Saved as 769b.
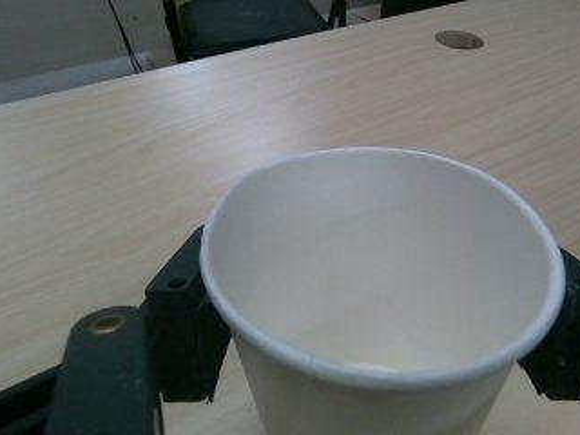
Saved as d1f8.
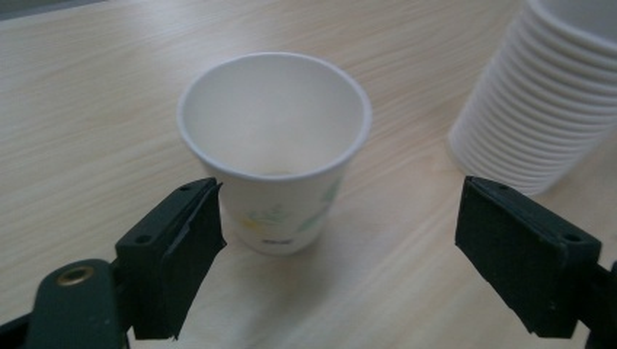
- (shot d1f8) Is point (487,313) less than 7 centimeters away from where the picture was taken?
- no
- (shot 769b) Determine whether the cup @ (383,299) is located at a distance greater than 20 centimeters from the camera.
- no
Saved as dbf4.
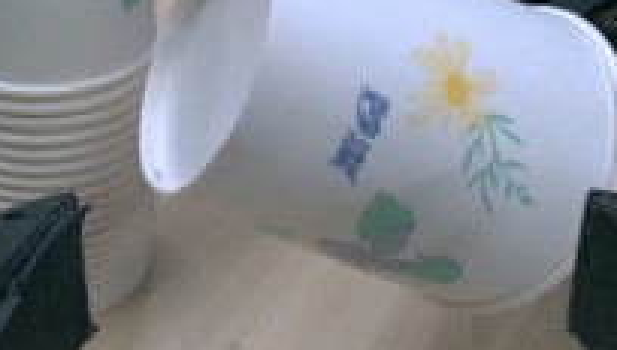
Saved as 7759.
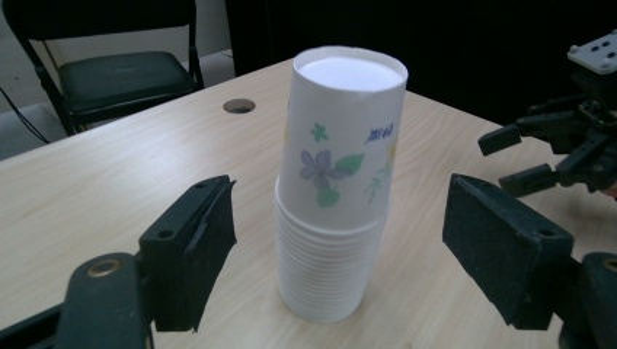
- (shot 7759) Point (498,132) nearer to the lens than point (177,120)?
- yes
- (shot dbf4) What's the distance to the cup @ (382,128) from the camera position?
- 11.5 centimeters
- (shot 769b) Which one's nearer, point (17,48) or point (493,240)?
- point (493,240)
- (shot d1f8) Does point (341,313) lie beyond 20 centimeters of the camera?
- no
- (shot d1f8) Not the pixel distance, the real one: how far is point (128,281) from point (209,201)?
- 2.9 centimeters
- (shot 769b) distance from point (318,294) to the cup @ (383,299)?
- 1.9 centimeters
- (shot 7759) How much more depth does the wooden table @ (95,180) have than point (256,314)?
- 10.2 centimeters
